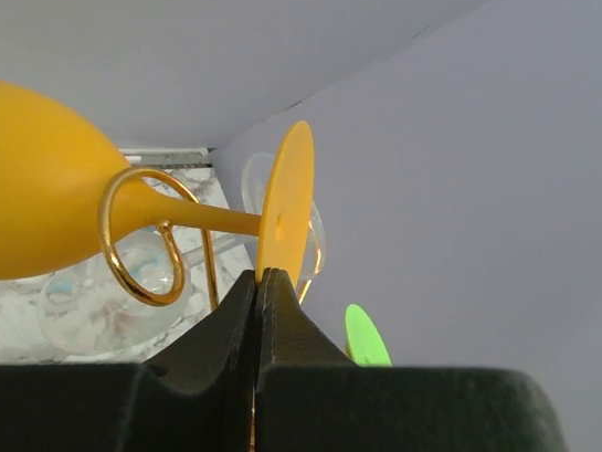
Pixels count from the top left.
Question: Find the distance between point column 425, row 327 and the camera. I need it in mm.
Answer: 794 mm

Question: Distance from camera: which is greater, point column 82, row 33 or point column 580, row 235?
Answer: Point column 580, row 235

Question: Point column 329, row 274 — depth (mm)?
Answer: 851 mm

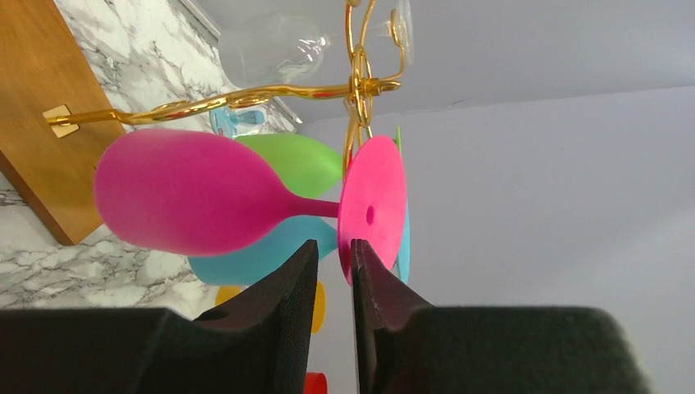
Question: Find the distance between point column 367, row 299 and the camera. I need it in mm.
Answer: 83 mm

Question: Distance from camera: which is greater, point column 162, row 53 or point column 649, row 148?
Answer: Point column 649, row 148

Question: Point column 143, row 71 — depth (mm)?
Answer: 457 mm

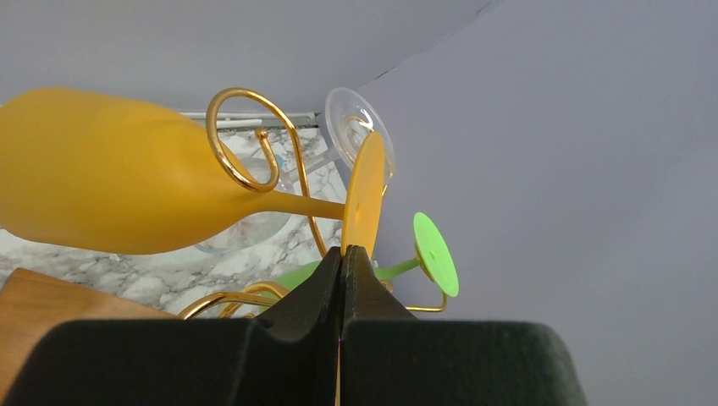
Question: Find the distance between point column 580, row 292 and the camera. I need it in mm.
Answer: 705 mm

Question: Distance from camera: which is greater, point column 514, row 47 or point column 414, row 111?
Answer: Point column 414, row 111

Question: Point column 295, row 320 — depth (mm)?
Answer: 74 mm

